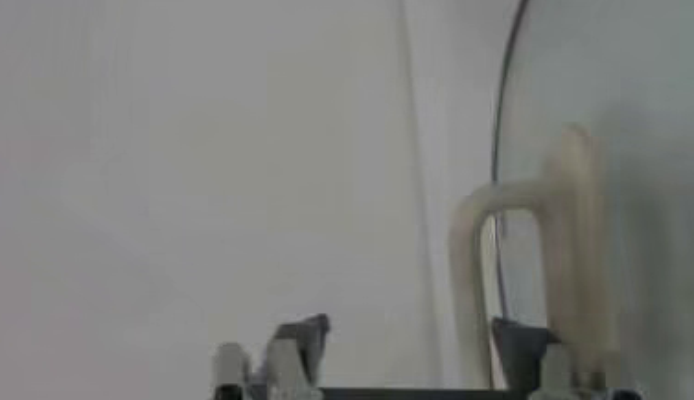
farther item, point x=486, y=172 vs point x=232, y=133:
point x=232, y=133
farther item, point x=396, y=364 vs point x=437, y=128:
point x=396, y=364
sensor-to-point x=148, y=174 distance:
53.1 cm
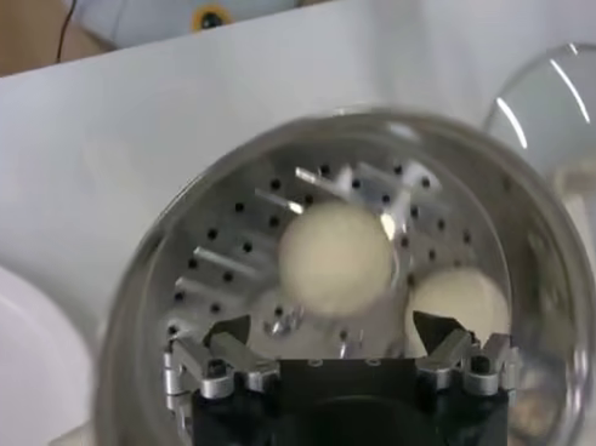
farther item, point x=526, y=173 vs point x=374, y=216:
point x=374, y=216
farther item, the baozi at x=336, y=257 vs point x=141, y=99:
point x=141, y=99
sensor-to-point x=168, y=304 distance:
25.9 cm
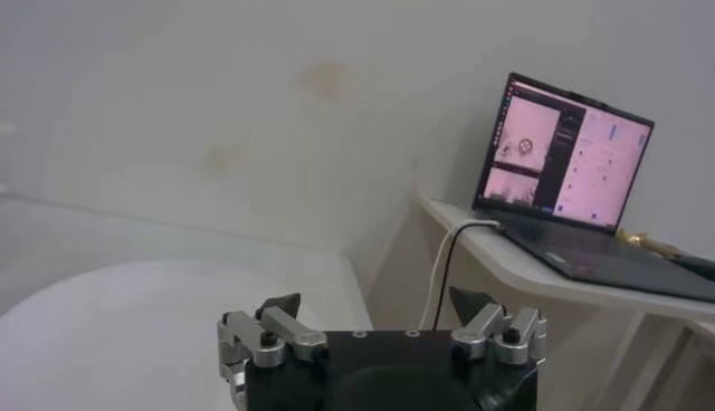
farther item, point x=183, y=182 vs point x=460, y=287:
point x=460, y=287
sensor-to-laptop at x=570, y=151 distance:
69.3 cm
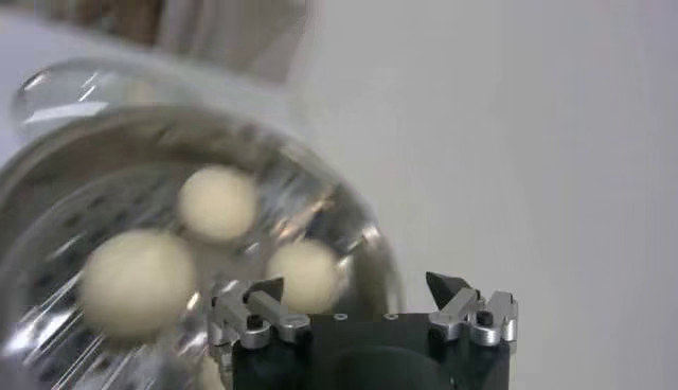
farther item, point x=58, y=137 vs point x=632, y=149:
point x=632, y=149
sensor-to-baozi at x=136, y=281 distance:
23.5 cm
